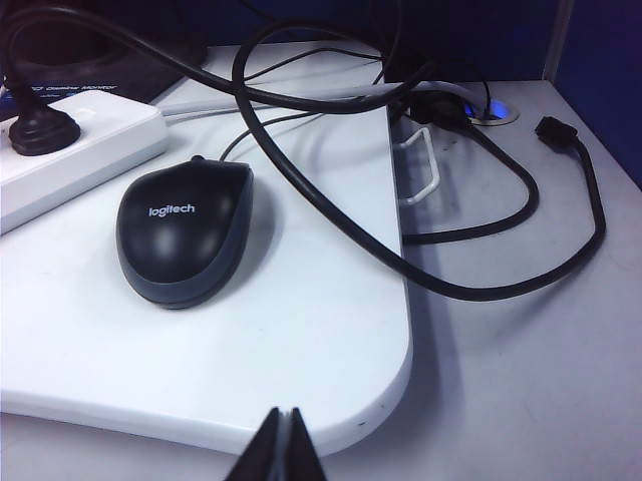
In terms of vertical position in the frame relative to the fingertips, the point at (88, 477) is further down.
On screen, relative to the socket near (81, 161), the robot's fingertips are lower.
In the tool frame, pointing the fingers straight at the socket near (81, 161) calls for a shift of 14.5 cm to the left and 2.4 cm down.
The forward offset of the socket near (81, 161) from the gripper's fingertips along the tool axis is 19.8 cm.
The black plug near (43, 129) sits 25.3 cm from the gripper's fingertips.
